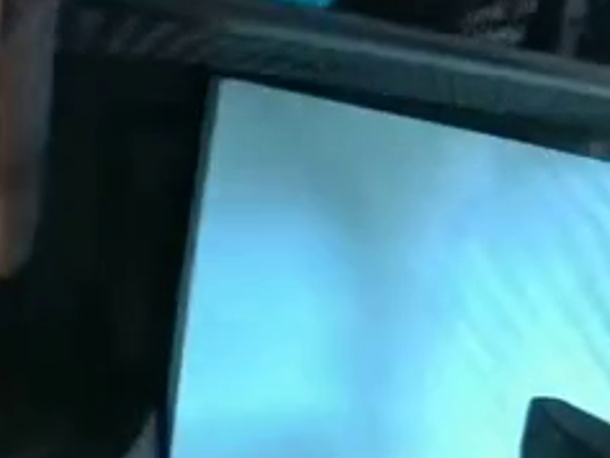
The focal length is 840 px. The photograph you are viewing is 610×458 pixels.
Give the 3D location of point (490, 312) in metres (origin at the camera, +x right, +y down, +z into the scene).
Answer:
(0.027, 0.012, 0.121)

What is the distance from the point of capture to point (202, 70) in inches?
3.97

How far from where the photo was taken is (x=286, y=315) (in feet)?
0.357

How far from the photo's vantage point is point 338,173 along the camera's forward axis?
0.108 metres

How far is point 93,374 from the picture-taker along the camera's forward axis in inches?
4.21

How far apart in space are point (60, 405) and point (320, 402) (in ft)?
0.114

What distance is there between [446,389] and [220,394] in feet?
0.111

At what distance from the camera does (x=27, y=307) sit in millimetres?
104

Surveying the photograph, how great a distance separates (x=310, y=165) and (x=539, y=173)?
0.035m

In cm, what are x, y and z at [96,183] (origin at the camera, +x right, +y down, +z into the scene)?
(-2.5, -0.5, 10.1)

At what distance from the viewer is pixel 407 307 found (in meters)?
0.115

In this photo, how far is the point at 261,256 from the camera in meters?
0.106

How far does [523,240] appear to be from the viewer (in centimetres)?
12.1

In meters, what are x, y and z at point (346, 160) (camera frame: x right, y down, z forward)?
(0.005, -0.009, 0.108)

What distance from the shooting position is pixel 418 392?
0.388 feet
